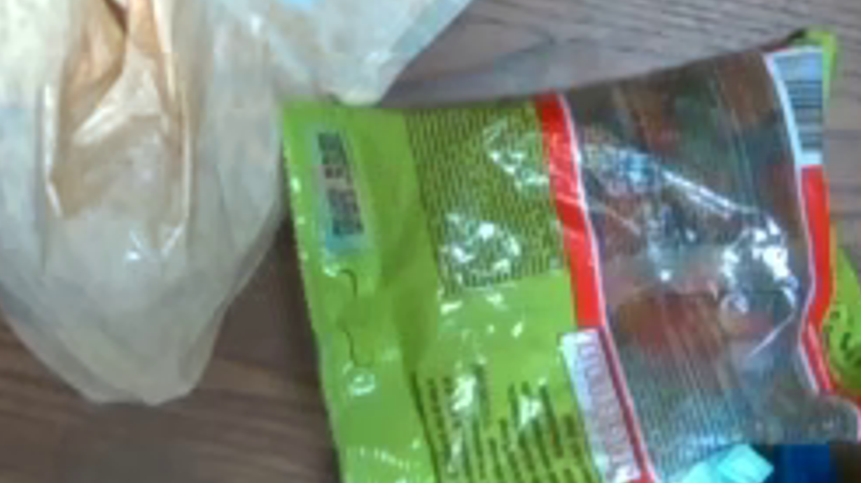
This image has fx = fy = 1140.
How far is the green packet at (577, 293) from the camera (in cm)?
34.1
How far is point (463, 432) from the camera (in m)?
0.330
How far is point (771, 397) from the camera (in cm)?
33.5
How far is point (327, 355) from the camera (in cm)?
33.1
